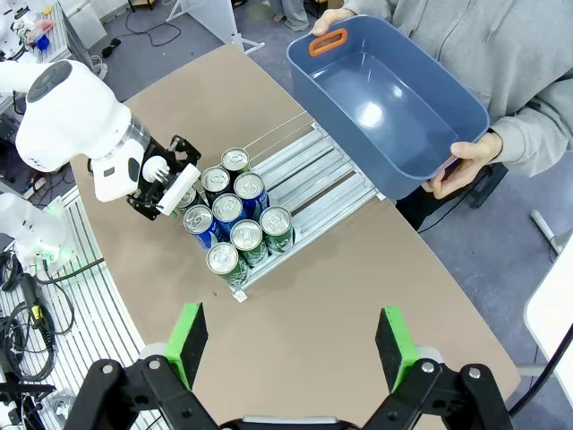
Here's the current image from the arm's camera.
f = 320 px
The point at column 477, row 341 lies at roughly 0.556 m from the camera.
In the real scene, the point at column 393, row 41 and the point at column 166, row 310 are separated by 0.665 m, point to point.
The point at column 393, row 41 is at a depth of 0.470 m.
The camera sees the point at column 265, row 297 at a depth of 0.614 m.
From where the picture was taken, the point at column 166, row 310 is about 0.614 m away.
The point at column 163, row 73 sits 1.987 m from the camera.
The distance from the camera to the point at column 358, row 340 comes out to 0.575 m.
